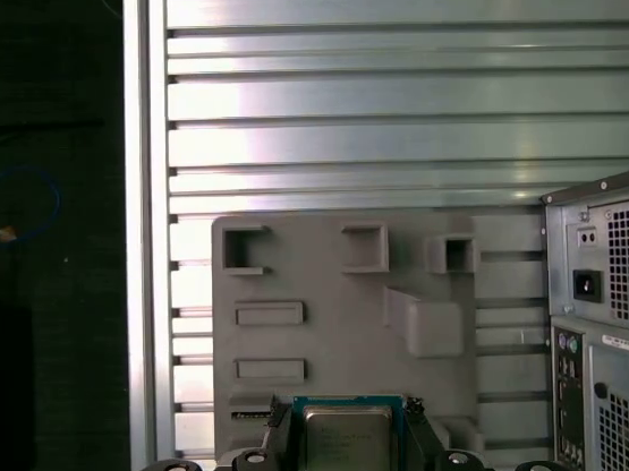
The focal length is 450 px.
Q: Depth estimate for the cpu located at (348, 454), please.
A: about 14.5 centimetres
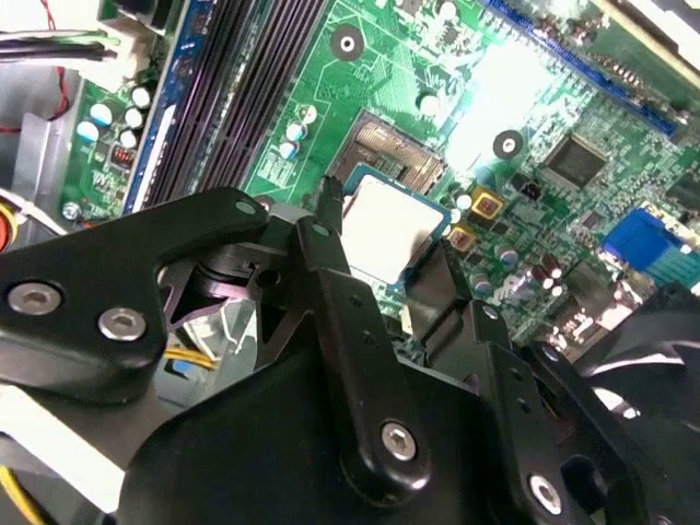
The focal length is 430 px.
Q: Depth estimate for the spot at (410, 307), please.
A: about 15.1 centimetres
